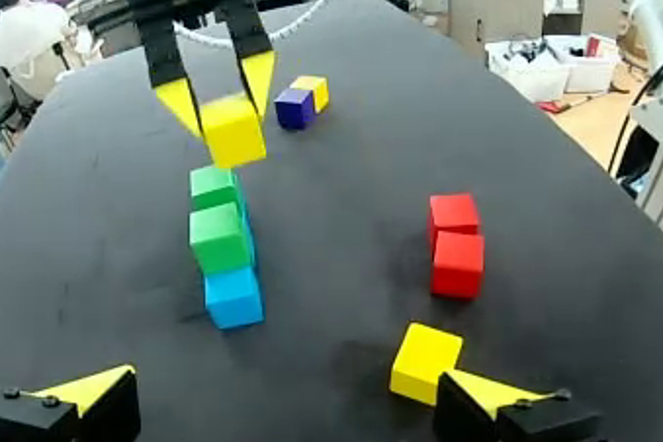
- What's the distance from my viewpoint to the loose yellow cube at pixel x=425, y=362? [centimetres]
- About 19.4 centimetres.
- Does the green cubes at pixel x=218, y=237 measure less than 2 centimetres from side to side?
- no
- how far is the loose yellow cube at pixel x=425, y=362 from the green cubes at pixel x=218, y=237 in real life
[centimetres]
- It's about 13.6 centimetres.
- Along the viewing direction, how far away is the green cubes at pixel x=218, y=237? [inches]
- It's about 9.5 inches away.
